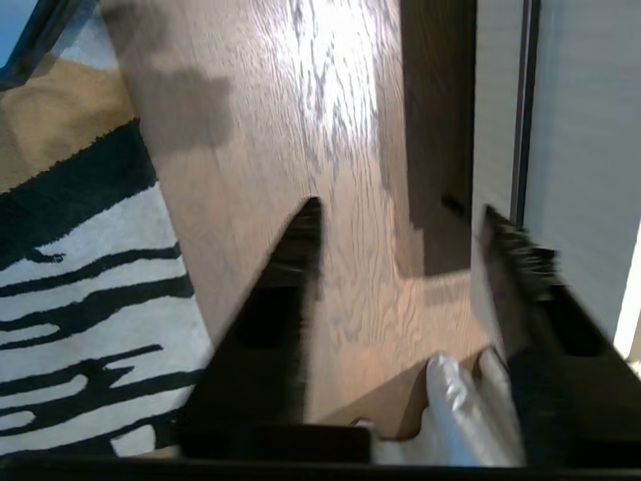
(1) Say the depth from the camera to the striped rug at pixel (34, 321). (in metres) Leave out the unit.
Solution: 0.698
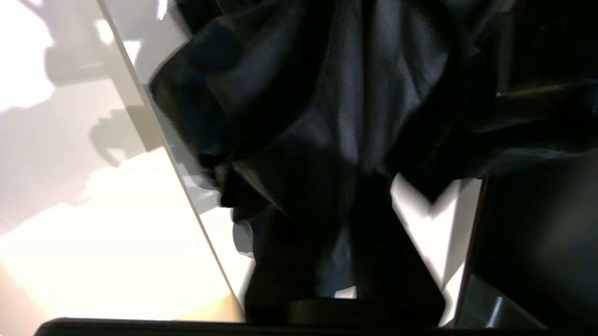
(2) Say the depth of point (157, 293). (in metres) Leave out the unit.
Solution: 0.353
